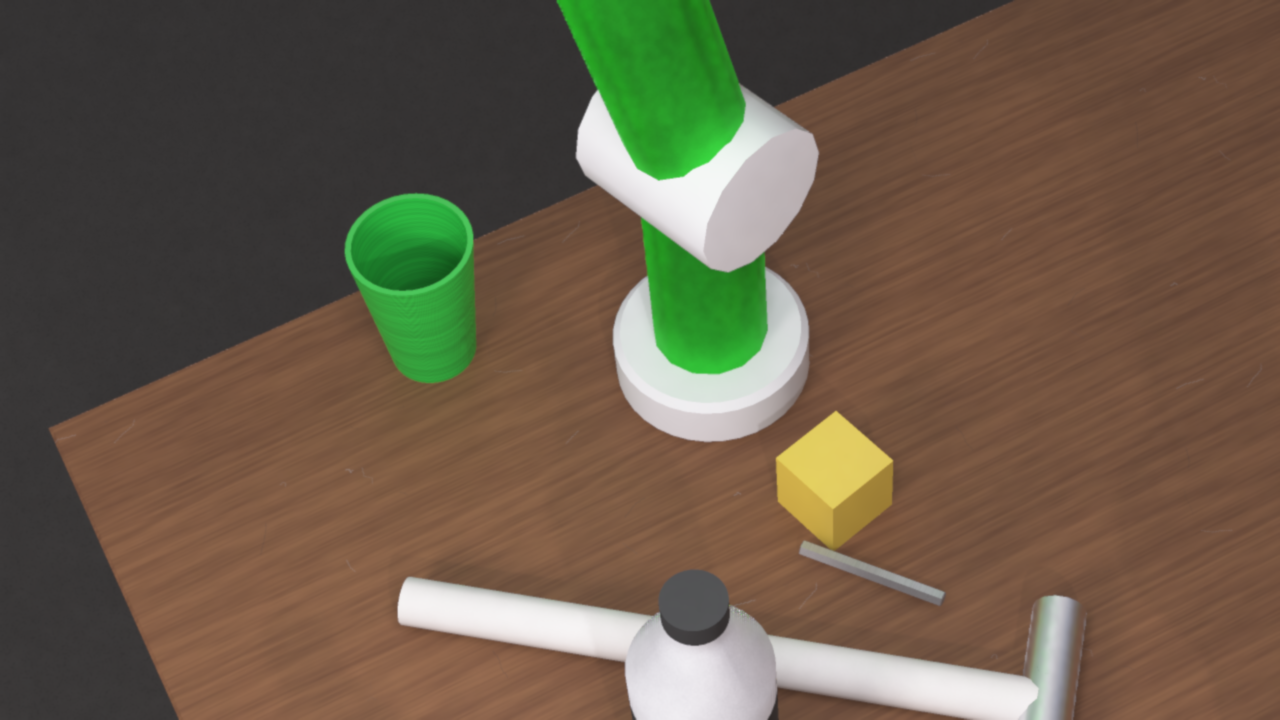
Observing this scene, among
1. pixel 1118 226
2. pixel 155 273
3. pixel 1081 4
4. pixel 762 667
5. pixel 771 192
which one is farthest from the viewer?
pixel 155 273

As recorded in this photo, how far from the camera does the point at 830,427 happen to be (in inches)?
48.89

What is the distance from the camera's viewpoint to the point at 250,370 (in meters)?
1.342

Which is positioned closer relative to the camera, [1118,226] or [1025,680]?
[1025,680]

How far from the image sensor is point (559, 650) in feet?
3.988

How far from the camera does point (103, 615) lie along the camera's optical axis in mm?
2150

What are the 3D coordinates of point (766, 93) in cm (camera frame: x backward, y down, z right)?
(-245.5, -27.4, 13.0)

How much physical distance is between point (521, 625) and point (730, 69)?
0.305m

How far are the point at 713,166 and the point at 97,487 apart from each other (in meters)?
0.409

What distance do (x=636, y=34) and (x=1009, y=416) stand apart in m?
0.372

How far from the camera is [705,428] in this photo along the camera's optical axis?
4.193ft

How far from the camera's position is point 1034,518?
49.25 inches

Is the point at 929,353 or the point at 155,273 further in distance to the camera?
the point at 155,273

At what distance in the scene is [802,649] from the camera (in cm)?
118.7

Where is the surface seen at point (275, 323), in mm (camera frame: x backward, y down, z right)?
(-2327, -36, -356)

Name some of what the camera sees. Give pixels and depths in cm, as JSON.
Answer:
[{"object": "block", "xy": [834, 481], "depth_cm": 122.3}]

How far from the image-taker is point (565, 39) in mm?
2518

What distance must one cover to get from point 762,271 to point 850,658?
0.206 meters
